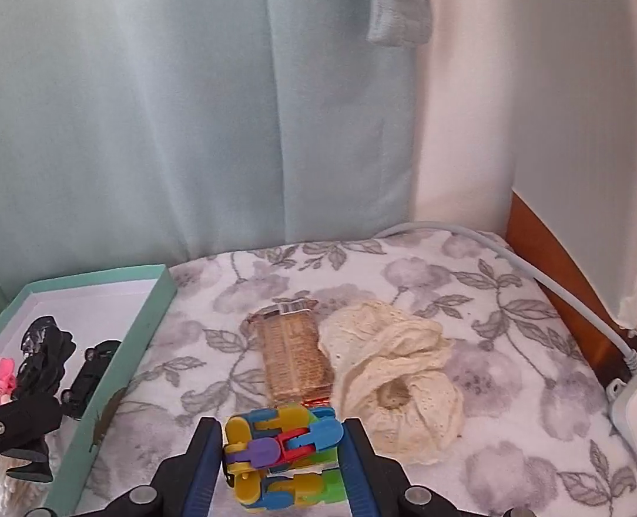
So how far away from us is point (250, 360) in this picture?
It's roughly 0.253 m from the lens.
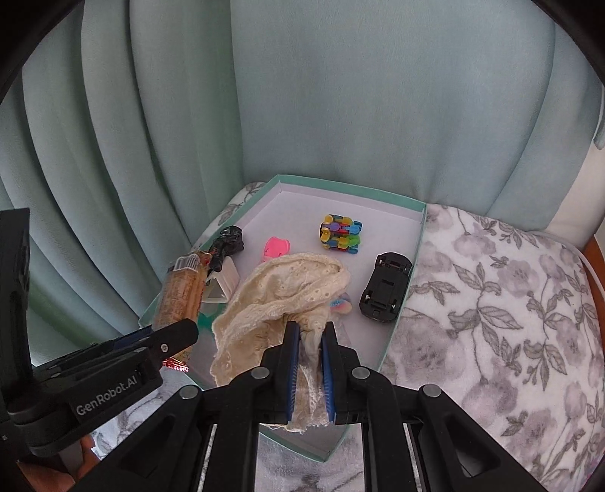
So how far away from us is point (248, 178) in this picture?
It's roughly 0.384 m from the lens.
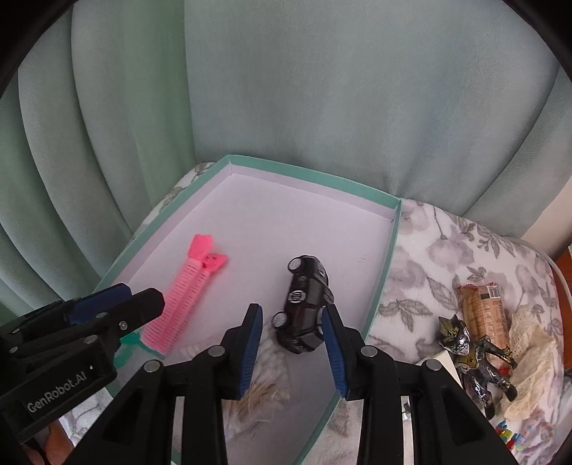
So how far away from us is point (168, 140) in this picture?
It's roughly 0.241 m from the lens.
